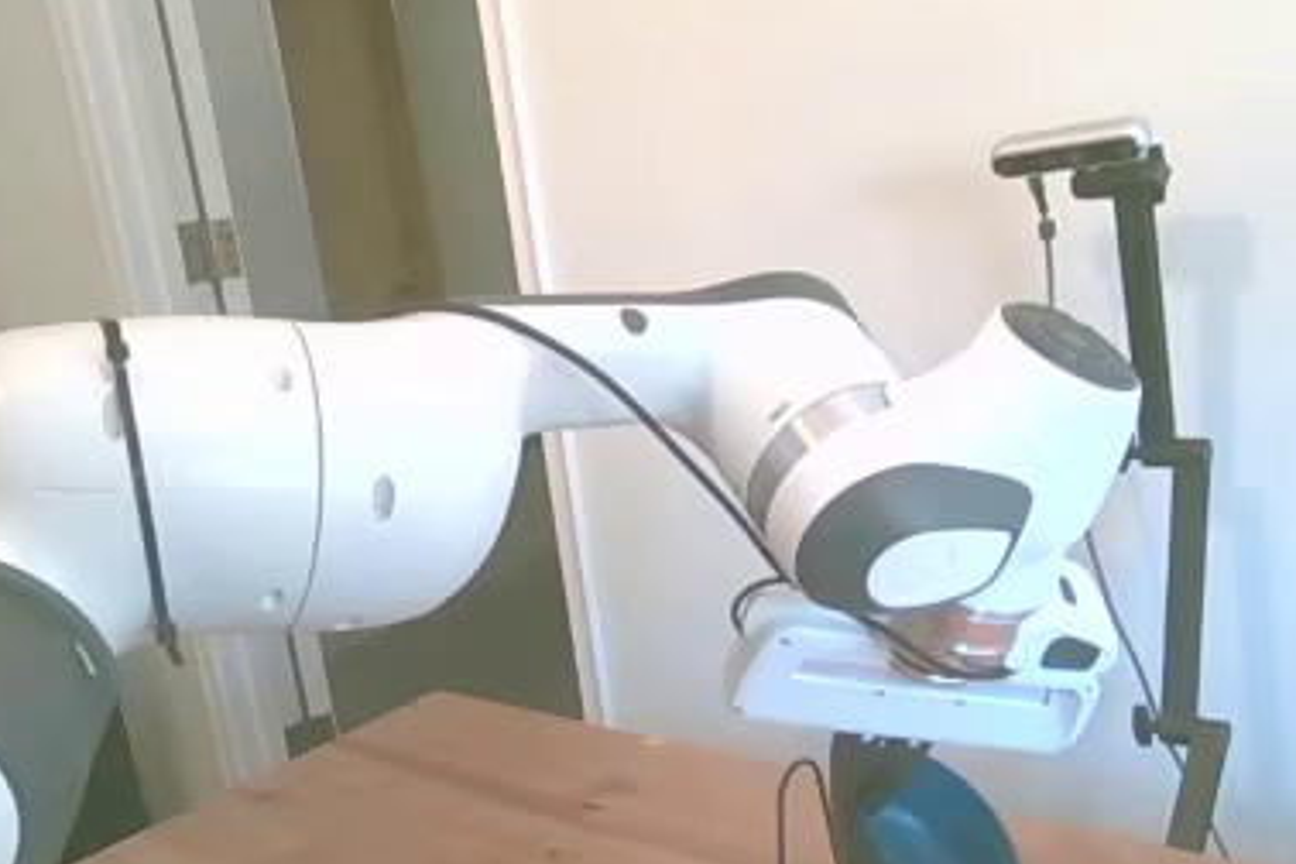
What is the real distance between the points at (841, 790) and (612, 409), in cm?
29.4
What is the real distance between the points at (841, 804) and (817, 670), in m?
0.12
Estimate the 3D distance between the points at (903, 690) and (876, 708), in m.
0.02
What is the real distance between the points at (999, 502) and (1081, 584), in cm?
16.8
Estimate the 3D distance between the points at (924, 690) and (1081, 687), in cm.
8.0
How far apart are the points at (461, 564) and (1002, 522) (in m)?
0.24
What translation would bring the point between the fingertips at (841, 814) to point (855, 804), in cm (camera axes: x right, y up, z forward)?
0.4, 1.1, -2.4
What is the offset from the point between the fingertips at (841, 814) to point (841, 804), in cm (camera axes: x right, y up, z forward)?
-0.4, 1.1, -2.4
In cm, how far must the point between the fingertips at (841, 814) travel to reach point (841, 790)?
3.9
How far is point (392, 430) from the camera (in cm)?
43.4
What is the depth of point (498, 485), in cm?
46.8
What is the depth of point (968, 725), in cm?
72.9
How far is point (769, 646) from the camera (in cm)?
68.7
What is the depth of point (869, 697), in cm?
71.4
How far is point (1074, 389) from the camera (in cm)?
56.1
